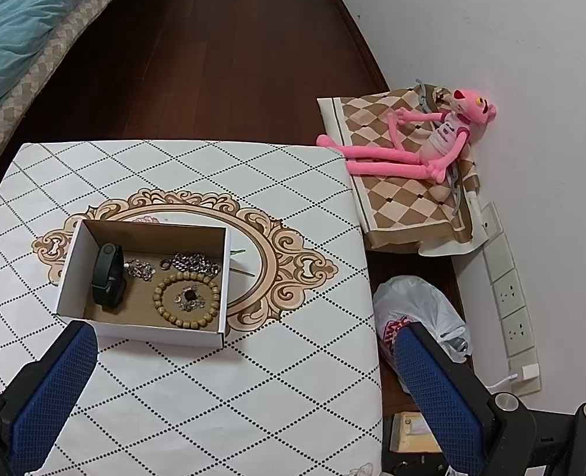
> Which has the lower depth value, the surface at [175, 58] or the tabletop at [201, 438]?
Of the surface at [175, 58] and the tabletop at [201, 438], nearest the camera position is the tabletop at [201, 438].
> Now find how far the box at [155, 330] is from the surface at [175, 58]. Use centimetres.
distance from the surface at [175, 58] to the box at [155, 330] is roughly 141.9 centimetres
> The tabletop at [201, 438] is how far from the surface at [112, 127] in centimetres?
distance from the surface at [112, 127] to the tabletop at [201, 438] is roughly 113.2 centimetres
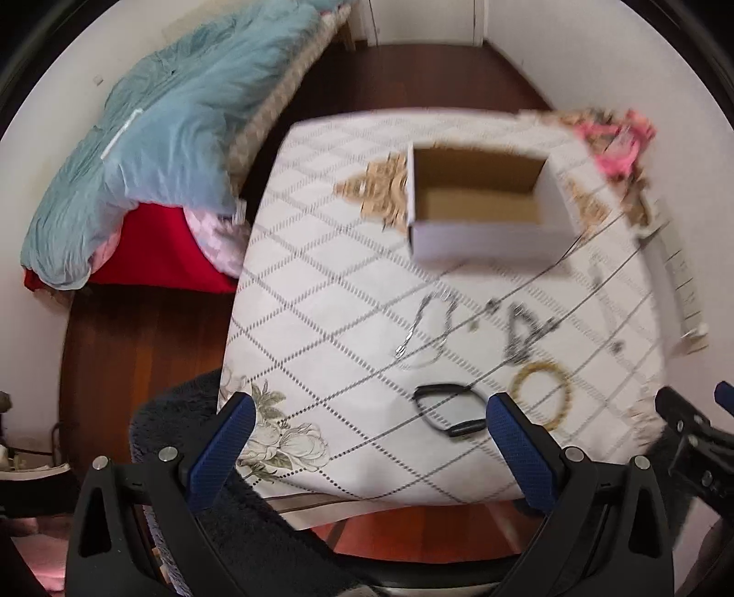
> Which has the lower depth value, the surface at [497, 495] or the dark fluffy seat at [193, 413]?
Of the surface at [497, 495] and the dark fluffy seat at [193, 413], nearest the camera position is the surface at [497, 495].
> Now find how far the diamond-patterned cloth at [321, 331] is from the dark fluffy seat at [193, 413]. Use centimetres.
distance from the dark fluffy seat at [193, 413] to the diamond-patterned cloth at [321, 331] is roughly 18.3 centimetres
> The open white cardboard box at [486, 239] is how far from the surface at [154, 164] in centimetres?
distance from the surface at [154, 164] to the open white cardboard box at [486, 239] is roughly 49.1 centimetres
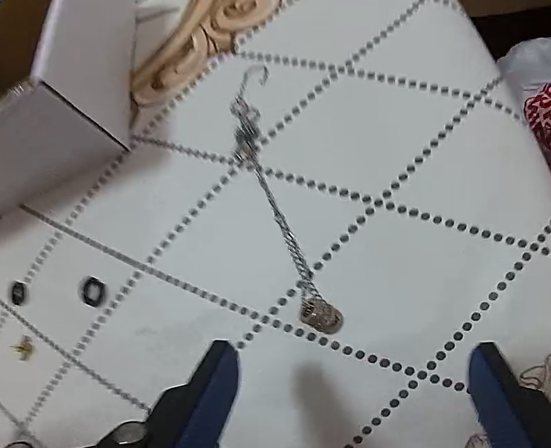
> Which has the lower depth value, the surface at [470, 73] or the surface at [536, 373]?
Of the surface at [470, 73] and the surface at [536, 373], nearest the camera position is the surface at [536, 373].
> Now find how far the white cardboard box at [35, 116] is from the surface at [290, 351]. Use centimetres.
distance from the surface at [290, 351] to the white cardboard box at [35, 116] is roughly 14.9 centimetres
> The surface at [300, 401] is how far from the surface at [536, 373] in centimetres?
distance from the surface at [536, 373] to the surface at [300, 401] is roughly 8.8 centimetres
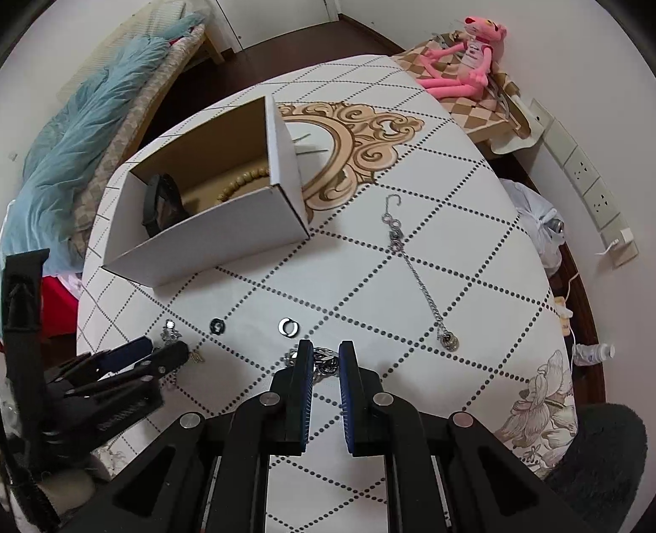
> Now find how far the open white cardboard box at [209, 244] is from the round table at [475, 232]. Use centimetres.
distance from the round table at [475, 232] to the open white cardboard box at [209, 244] is roughly 20.4 centimetres
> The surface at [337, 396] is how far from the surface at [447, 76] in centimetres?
distance from the surface at [447, 76] to the surface at [337, 396] is roughly 86.2 centimetres
